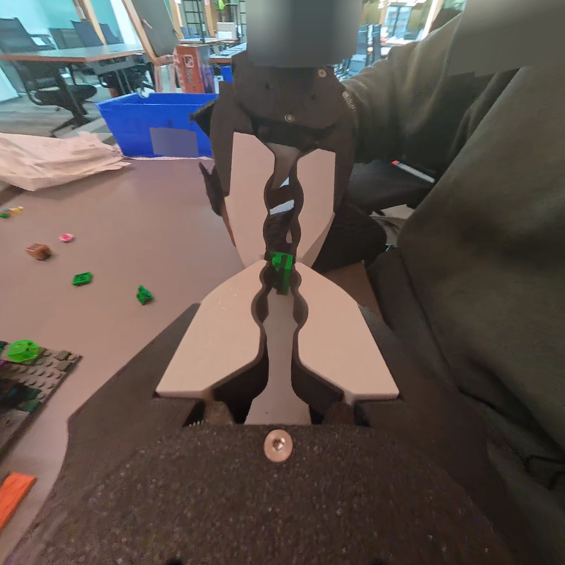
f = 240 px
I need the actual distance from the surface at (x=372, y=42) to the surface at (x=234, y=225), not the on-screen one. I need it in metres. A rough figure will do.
4.19 metres

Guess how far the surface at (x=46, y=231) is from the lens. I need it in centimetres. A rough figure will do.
The surface at (x=46, y=231) sits about 35 centimetres away.

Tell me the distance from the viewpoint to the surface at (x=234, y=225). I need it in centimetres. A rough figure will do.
Around 14 centimetres.

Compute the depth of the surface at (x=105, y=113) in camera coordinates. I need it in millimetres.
About 500 millimetres.

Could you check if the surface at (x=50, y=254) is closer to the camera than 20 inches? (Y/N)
Y

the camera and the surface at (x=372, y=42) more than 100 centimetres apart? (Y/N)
Y

